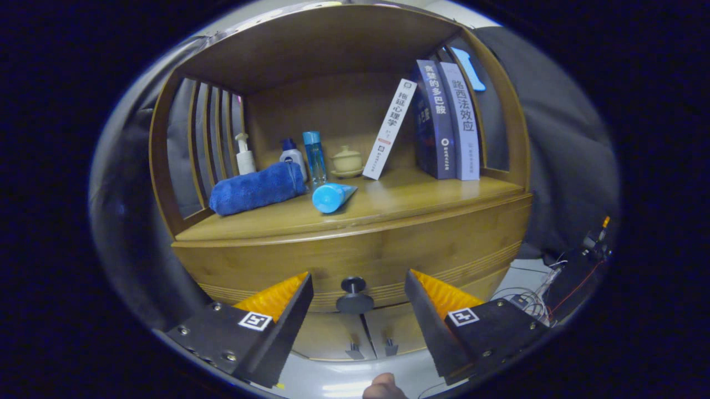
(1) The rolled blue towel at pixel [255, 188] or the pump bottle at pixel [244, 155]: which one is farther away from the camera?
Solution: The pump bottle.
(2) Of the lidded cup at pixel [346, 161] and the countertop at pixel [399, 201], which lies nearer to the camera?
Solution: The countertop.
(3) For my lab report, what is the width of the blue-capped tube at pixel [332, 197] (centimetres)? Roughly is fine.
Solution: Approx. 4 cm.
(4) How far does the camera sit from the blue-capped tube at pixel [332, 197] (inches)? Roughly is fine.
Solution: Approx. 7 in.
